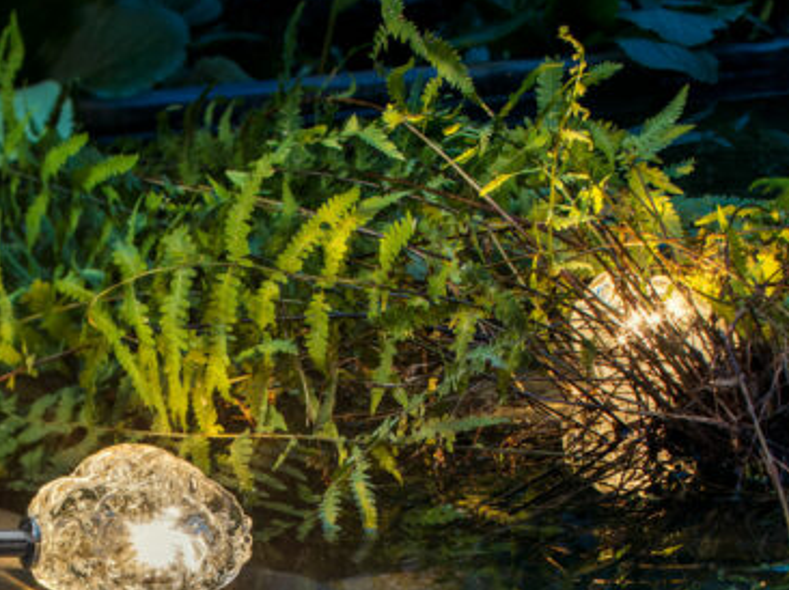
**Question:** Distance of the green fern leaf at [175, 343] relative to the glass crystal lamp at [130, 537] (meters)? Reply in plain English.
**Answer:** Best guess: 0.22 meters.

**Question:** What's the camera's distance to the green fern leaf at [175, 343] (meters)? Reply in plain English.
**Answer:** Somewhere near 1.44 meters.

